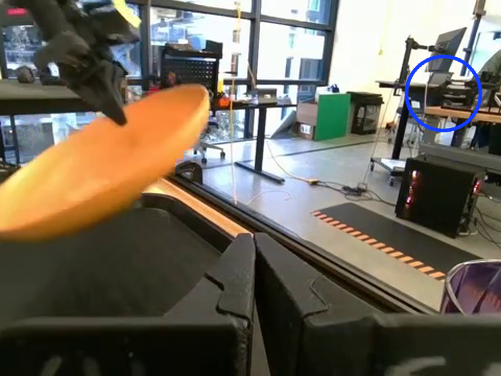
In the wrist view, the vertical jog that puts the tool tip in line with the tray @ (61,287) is 182 mm down.
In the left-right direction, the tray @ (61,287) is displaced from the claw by 194 mm to the left.
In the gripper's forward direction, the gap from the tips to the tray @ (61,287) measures 221 mm.
